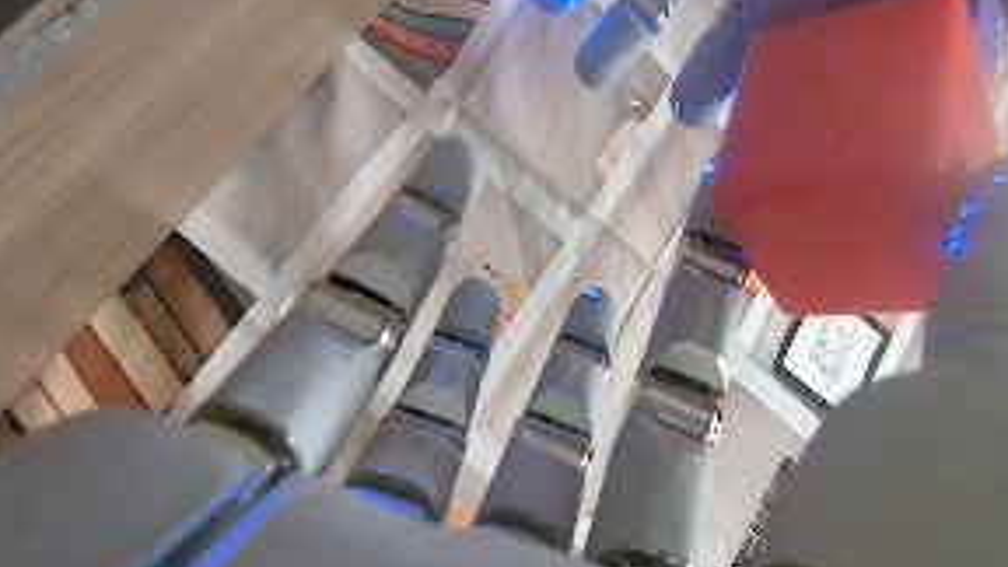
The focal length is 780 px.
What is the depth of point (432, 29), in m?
0.613
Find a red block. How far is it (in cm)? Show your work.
Location: (855, 138)
Endpoints: (715, 190), (996, 131)
Span in the image = sqrt((996 - 715)^2 + (190 - 131)^2) = 287 px
Real span ≈ 4.5 cm
Depth = focal length * real span / span in the image = 780 * 4.5 / 287 = 12.2 cm
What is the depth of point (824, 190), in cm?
12.7
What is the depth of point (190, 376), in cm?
50.7
